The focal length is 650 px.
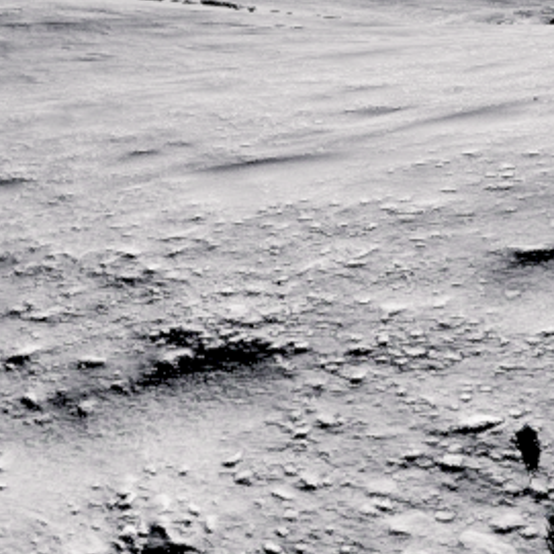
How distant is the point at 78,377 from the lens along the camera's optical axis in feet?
8.10

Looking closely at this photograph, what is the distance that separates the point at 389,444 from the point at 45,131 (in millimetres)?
6546

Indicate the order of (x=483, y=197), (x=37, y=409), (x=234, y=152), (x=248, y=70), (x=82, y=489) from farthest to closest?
1. (x=248, y=70)
2. (x=234, y=152)
3. (x=483, y=197)
4. (x=37, y=409)
5. (x=82, y=489)

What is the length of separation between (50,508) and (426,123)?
15.0 feet

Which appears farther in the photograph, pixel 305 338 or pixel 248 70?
pixel 248 70

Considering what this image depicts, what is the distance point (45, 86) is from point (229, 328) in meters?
9.64

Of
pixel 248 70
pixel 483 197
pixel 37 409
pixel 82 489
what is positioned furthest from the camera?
pixel 248 70

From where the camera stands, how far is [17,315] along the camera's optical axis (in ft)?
10.1

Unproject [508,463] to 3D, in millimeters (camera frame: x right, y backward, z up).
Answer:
(575, -1835, -491)

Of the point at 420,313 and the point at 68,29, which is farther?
the point at 68,29

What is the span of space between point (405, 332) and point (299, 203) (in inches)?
62.6

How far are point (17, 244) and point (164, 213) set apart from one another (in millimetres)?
995

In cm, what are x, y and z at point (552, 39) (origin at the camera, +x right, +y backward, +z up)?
(317, -928, 281)

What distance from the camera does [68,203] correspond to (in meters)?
5.12

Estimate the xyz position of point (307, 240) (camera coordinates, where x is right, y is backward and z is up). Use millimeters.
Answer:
(118, -3401, 172)

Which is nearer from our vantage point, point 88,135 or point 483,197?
point 483,197

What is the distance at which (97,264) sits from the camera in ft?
11.6

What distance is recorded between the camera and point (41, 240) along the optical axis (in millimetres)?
4083

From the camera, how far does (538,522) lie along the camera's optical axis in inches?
64.8

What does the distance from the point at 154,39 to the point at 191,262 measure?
44.2 feet

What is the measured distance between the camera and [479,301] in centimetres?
262

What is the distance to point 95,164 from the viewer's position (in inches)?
237

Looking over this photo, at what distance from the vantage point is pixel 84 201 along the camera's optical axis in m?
5.07
